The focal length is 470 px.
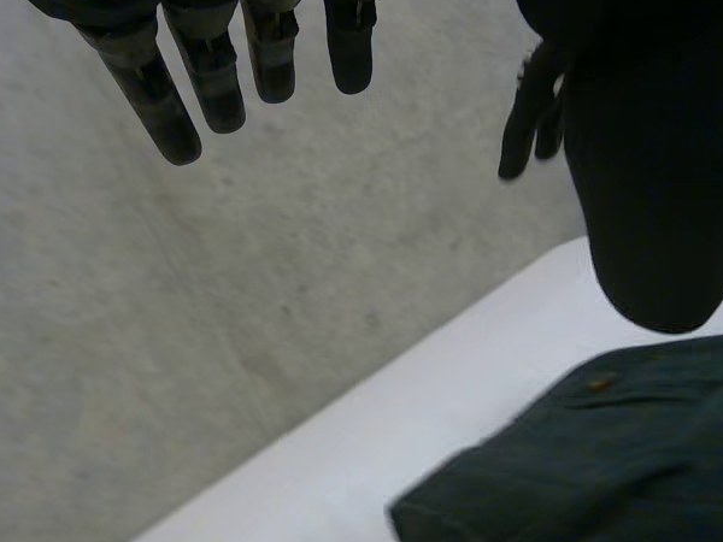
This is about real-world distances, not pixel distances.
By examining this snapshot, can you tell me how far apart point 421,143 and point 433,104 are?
0.081 meters

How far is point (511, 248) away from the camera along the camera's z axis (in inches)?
34.06

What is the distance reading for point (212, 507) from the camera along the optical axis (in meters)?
0.563

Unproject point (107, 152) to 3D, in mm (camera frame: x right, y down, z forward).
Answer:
(-324, -152, 601)

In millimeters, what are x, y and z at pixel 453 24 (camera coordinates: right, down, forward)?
(169, -453, 859)

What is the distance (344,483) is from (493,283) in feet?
1.546

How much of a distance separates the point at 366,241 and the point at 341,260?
0.176ft

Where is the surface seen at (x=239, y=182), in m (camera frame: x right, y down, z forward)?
(-0.173, -0.125, 0.669)

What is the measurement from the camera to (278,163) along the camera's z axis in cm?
69.6

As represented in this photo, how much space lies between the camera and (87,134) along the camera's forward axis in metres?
0.593

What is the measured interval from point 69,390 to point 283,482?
0.276 m

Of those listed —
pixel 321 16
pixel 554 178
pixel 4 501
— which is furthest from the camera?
pixel 554 178

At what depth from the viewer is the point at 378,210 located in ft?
2.489

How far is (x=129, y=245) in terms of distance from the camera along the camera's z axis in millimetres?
602

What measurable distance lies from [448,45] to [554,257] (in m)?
0.432

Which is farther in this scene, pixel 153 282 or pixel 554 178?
pixel 554 178

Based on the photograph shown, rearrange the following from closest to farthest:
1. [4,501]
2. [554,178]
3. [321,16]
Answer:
[4,501], [321,16], [554,178]

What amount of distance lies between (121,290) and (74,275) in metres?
0.055

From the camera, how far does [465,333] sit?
724mm

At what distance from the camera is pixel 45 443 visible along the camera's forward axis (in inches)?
21.38

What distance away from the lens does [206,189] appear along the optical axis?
649mm

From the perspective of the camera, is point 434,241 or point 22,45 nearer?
point 22,45

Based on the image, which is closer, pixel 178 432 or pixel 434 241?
pixel 178 432
